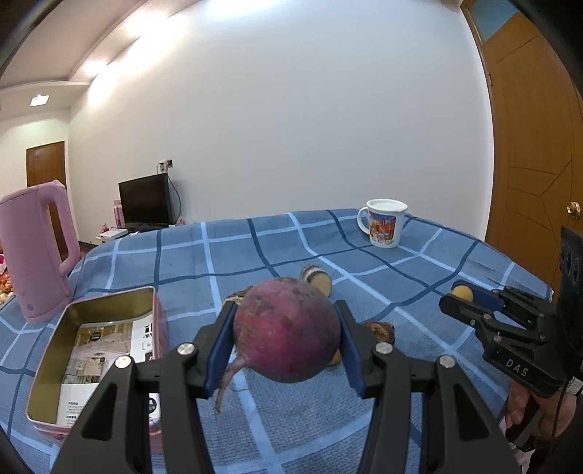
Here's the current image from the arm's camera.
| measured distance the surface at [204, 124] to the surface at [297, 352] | 1809 mm. |
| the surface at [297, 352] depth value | 80 mm. |
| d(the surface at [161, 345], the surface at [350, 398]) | 183 mm. |
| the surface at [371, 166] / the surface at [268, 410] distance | 1367 mm. |
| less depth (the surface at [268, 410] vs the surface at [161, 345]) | The surface at [268, 410]. |
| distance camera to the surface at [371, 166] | 1229 mm. |
